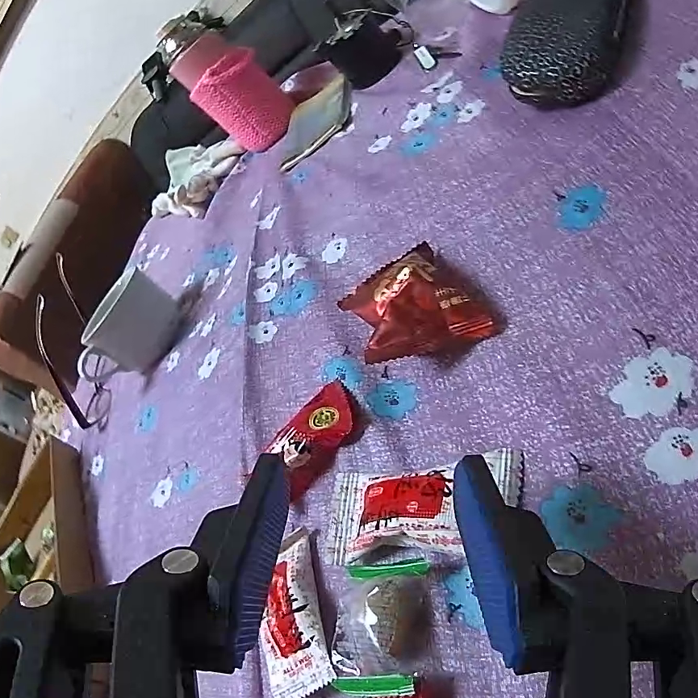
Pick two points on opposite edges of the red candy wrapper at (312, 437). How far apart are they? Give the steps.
Physical size ~ 2.7 cm
Opposite edges: (292, 417), (333, 459)
Size in pixels = sqrt((333 - 292)**2 + (459 - 417)**2) = 59 px
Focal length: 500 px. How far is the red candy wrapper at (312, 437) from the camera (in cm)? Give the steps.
Depth = focal length * physical size / size in pixels = 500 * 2.7 / 59 = 22.9 cm
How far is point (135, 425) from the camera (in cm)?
39.3
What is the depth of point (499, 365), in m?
0.19
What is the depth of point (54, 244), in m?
1.40
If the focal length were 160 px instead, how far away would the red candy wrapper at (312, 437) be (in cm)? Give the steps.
Depth = focal length * physical size / size in pixels = 160 * 2.7 / 59 = 7.3 cm
